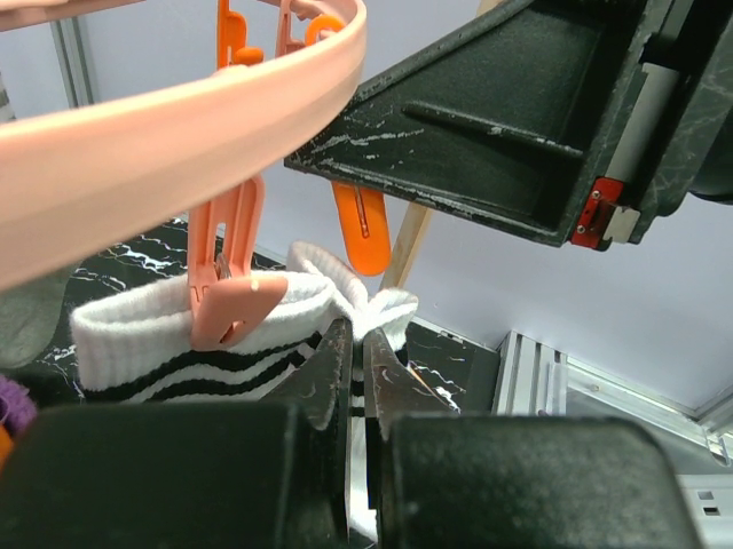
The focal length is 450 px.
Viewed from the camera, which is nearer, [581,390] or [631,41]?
[631,41]

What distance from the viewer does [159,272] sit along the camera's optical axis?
0.59 m

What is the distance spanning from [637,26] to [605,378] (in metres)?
0.64

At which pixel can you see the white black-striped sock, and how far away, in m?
(138, 332), 0.122 m

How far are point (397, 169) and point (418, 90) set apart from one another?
0.071ft

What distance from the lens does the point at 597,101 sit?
110 mm

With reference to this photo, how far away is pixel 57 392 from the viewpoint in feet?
1.47

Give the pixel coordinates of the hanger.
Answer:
(172, 137)

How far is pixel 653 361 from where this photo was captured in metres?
0.61

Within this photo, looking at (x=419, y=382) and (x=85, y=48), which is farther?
(x=85, y=48)

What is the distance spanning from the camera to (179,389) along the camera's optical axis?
5.68 inches

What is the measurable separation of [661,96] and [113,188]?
0.404ft

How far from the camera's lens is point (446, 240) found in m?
0.61

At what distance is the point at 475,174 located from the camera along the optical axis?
12.7 centimetres

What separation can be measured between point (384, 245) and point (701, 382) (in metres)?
0.66

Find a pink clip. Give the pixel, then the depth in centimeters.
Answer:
(229, 303), 11.6 centimeters

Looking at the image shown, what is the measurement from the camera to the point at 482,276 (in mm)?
630

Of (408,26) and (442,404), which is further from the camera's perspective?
(408,26)

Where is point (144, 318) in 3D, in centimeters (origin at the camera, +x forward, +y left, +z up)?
(12.6, 6.3, -1.1)

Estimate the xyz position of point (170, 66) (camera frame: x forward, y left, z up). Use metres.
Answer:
(0.595, 0.266, 0.286)
